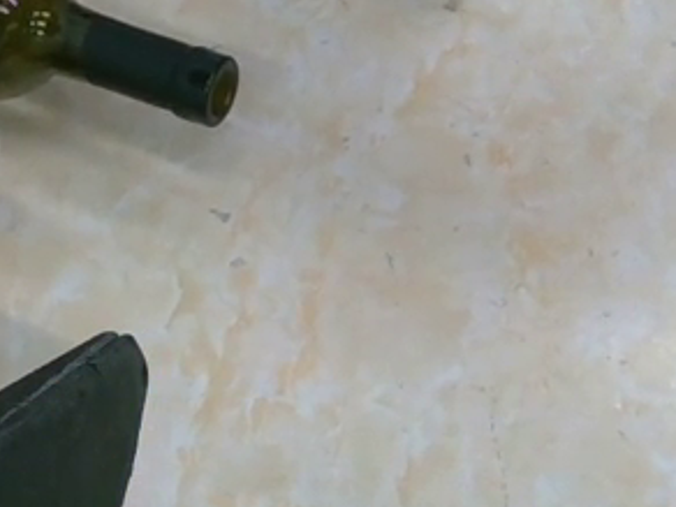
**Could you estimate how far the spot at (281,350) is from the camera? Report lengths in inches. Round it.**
It's 17 inches away.

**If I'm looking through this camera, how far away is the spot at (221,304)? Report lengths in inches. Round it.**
The depth is 18 inches.

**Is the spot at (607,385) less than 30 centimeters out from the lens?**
no

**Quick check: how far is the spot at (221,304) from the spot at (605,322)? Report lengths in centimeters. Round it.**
They're about 17 centimeters apart.

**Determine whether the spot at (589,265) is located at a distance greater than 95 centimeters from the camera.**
no

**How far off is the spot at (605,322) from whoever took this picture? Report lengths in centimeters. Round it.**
Close to 43 centimeters.

